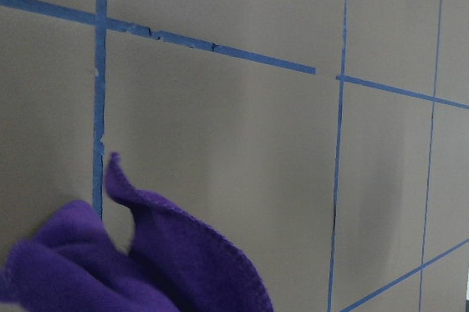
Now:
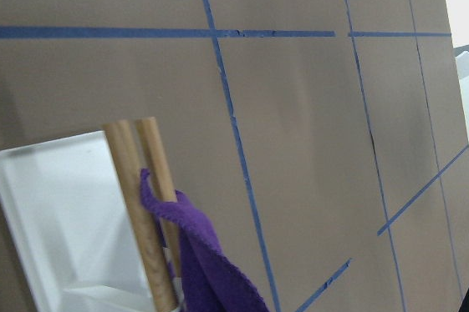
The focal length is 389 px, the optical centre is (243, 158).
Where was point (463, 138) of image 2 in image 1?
[466, 230]
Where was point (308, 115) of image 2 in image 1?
[240, 164]
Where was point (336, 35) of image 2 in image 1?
[317, 73]
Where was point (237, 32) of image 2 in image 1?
[148, 30]
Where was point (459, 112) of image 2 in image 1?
[468, 199]
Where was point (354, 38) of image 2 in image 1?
[344, 83]
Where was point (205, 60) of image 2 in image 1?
[71, 54]
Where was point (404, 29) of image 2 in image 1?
[419, 90]
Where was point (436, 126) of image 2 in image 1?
[433, 210]
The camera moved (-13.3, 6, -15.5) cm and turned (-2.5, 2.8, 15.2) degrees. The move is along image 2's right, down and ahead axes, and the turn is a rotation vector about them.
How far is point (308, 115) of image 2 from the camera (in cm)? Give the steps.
Same point in image 1: (240, 164)
Lens distortion: small
Without the rotation = (240, 164) rotated by (2.5, -2.8, -15.2) degrees = (221, 150)
Parallax in x = 221 − 308 = -87 px
Pixels from centre = 221 − 243 = -22 px
Depth = (focal length × move right − pixels from centre × move ahead) / parallax = (389 × (-13.3) − (-22) × (-15.5)) / (-87) = (-5173.7 − 341) / (-87) = -5514.7 / (-87) = 63.4 cm
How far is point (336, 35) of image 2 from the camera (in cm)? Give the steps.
Same point in image 1: (317, 73)
Lens distortion: small
Without the rotation = (317, 73) rotated by (2.5, -2.8, -15.2) degrees = (271, 42)
Parallax in x = 271 − 336 = -65 px
Pixels from centre = 271 − 243 = 28 px
Depth = (focal length × move right − pixels from centre × move ahead) / parallax = (389 × (-13.3) − 28 × (-15.5)) / (-65) = (-5173.7 − (-434)) / (-65) = -4739.7 / (-65) = 72.9 cm
